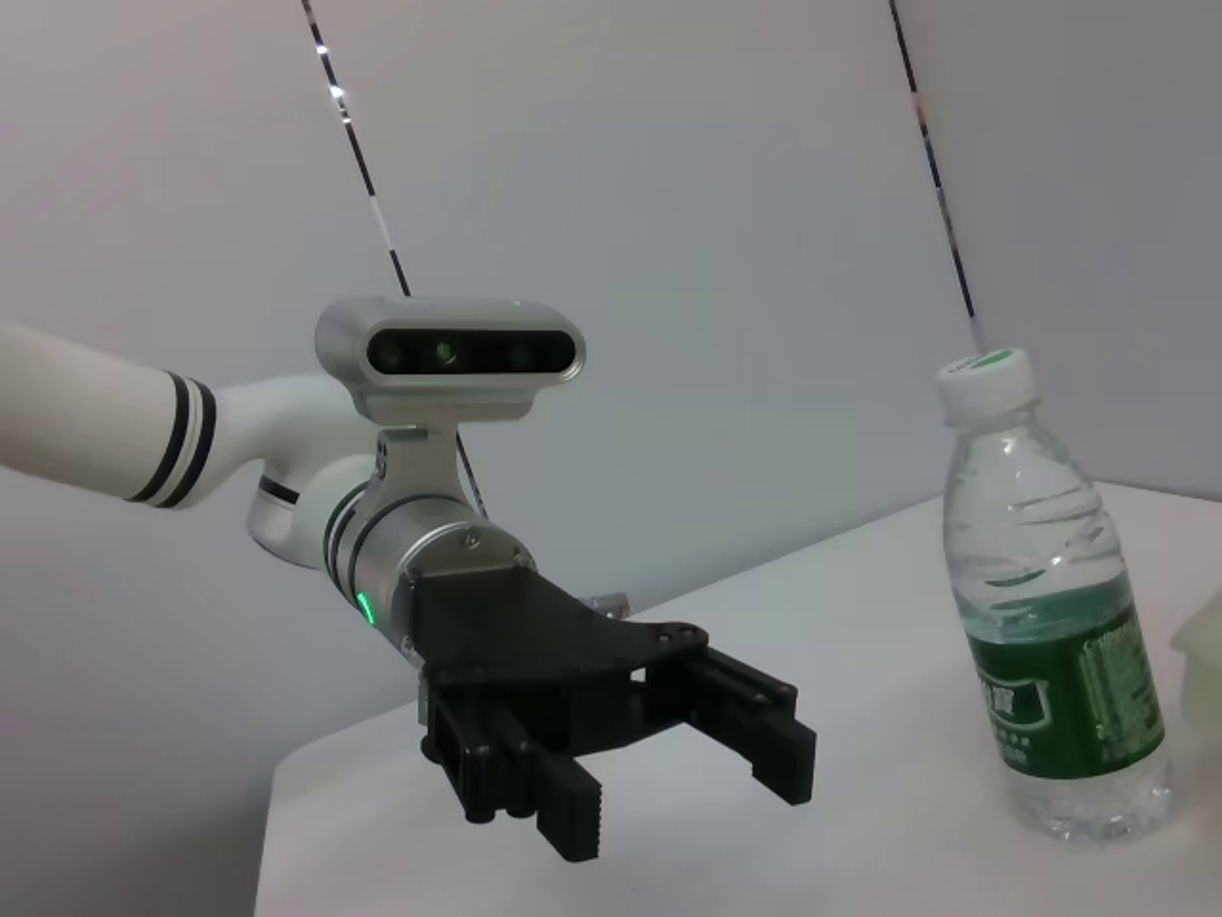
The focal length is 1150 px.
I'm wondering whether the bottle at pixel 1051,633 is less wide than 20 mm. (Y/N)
N
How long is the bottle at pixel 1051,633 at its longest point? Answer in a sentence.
The longest visible dimension of the bottle at pixel 1051,633 is 183 mm.
